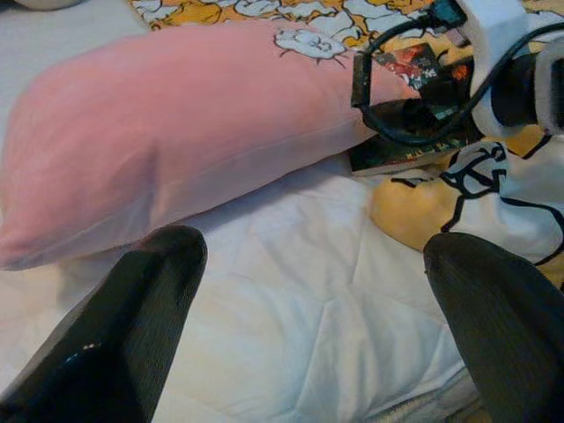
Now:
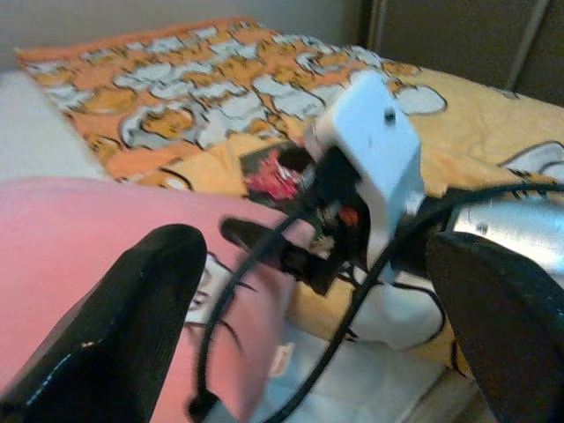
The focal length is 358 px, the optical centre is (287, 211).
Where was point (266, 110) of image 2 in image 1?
[358, 30]
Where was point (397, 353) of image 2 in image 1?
hidden
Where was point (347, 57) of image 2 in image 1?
out of view
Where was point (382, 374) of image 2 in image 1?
hidden
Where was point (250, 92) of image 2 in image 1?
[341, 12]
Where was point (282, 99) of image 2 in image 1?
[374, 19]
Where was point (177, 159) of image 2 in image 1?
hidden
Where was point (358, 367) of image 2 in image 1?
hidden
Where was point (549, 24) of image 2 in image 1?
out of view
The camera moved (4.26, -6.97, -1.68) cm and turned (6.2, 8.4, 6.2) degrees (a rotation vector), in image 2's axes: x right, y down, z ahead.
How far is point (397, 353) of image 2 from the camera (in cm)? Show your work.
In image 1: hidden, so can't triangulate
Depth ≈ 38.1 cm
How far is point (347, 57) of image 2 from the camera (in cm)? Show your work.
In image 1: out of view, so can't triangulate
Depth ≈ 98.9 cm
